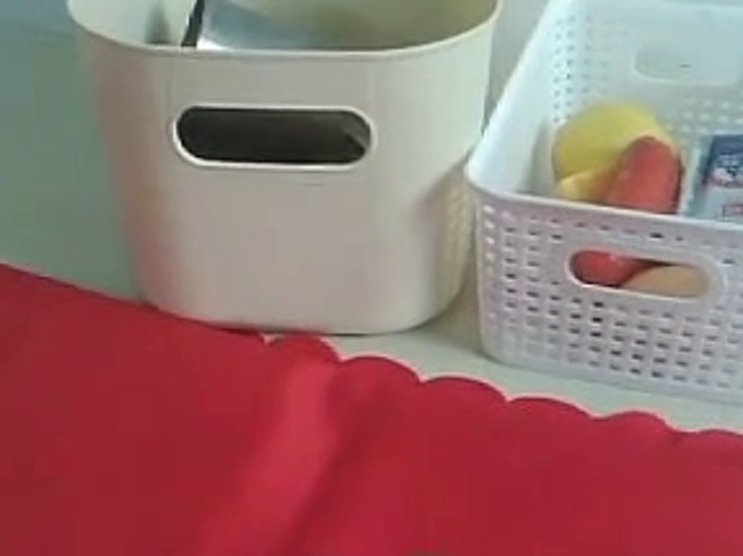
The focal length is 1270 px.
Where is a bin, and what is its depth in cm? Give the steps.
Location: (291, 171)
Edge pixels: (94, 95), (485, 95)
Span in pixels = 485 - 94 = 391 px
Actual span ≈ 15.7 cm
Distance from the camera = focal length · actual span / span in pixels = 1270 · 15.7 / 391 = 51.0 cm
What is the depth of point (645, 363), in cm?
52.9
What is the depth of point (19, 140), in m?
0.740
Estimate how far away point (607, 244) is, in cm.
49.7
